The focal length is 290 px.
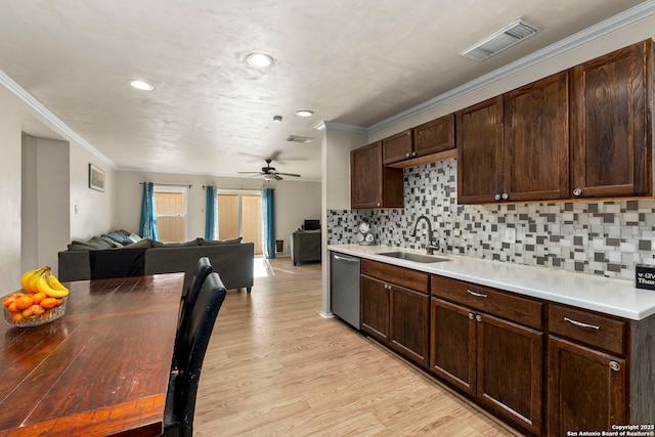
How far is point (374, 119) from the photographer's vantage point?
3439 millimetres

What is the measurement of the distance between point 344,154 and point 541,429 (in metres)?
3.00

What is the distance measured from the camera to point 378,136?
365cm

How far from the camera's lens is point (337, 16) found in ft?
5.49

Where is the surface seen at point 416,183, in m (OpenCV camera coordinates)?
(0.96, -0.38, 3.16)

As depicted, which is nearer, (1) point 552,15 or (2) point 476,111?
(1) point 552,15

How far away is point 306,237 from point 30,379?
6.33m

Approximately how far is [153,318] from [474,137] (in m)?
2.34

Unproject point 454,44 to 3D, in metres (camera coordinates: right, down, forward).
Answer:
(0.85, -1.17, 1.95)

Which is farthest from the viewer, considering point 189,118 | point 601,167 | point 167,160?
point 167,160

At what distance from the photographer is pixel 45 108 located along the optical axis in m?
3.09

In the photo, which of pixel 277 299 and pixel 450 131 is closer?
pixel 450 131

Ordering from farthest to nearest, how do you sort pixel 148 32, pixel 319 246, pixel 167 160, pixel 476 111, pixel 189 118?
pixel 319 246 → pixel 167 160 → pixel 189 118 → pixel 476 111 → pixel 148 32

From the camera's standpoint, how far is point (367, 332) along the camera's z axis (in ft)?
9.39

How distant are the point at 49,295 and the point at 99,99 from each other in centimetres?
245

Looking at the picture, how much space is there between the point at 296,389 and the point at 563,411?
5.06ft

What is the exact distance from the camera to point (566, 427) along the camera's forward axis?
1.38 m

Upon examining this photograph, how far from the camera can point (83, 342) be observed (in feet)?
3.56

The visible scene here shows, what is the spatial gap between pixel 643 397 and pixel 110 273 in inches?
189

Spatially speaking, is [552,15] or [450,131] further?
[450,131]

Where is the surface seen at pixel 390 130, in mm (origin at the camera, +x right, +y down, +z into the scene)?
(746, -1043, 3443)

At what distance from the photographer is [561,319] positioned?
1406 mm

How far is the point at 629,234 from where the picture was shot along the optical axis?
1660 mm
